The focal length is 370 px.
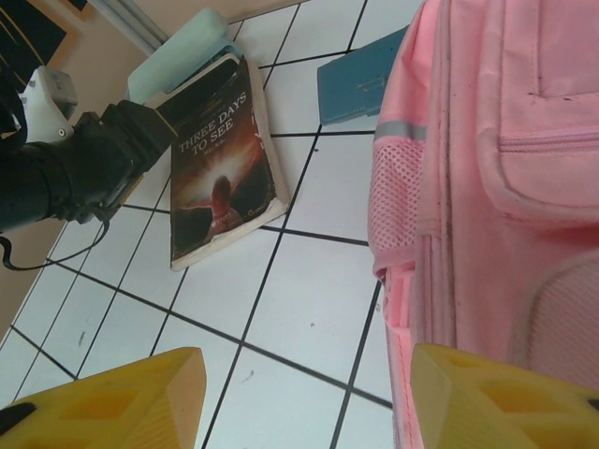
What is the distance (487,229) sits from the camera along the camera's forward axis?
0.514 feet

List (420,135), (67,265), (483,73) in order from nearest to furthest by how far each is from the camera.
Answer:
(483,73)
(420,135)
(67,265)

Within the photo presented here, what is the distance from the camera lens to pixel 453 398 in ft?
0.225

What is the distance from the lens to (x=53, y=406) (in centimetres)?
6.4

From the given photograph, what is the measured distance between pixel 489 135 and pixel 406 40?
10.2cm

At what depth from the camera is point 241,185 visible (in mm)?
354

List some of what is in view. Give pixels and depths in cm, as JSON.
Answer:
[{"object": "tiled desk", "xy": [308, 282], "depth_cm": 29.1}, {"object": "student bag", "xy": [504, 140], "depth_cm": 16.4}]

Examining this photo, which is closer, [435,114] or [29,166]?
[435,114]

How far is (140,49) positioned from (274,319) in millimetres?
597

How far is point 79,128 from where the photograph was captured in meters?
0.306

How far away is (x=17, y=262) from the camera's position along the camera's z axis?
0.539m

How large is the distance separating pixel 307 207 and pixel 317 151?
57 mm

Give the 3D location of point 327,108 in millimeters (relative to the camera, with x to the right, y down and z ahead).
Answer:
(25, -108, 332)

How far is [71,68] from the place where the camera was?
58.0 cm

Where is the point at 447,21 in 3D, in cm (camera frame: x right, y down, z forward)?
(7.9, -11.0, 19.6)

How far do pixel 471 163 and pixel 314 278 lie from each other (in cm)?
15.6

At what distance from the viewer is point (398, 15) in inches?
14.14

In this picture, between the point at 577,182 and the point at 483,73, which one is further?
the point at 483,73
